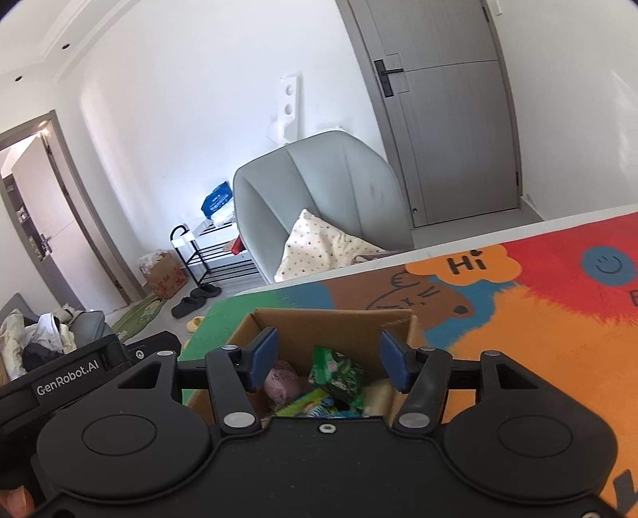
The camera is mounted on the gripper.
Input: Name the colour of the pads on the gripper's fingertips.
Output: The fingertip pads are blue.
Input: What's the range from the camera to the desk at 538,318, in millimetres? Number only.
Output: 257
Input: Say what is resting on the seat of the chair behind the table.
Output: A cream patterned cushion is resting on the chair.
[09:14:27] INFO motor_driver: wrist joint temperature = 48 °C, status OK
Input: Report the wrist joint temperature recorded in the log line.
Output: 48 °C
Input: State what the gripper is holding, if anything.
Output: Nothing; the gripper is open.
